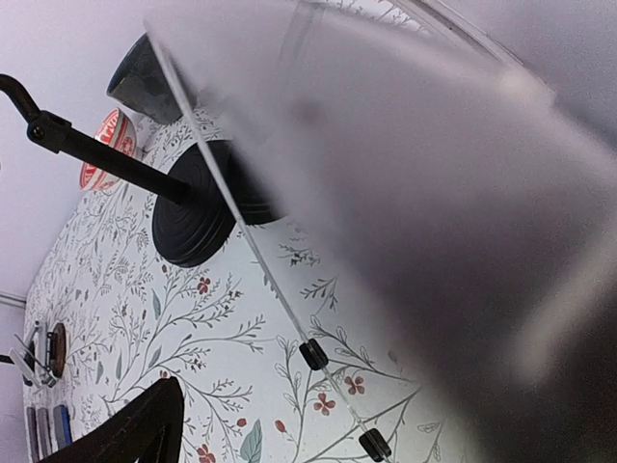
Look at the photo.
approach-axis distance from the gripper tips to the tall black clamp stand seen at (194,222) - 15 centimetres
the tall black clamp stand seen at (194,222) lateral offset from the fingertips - left by 9 centimetres
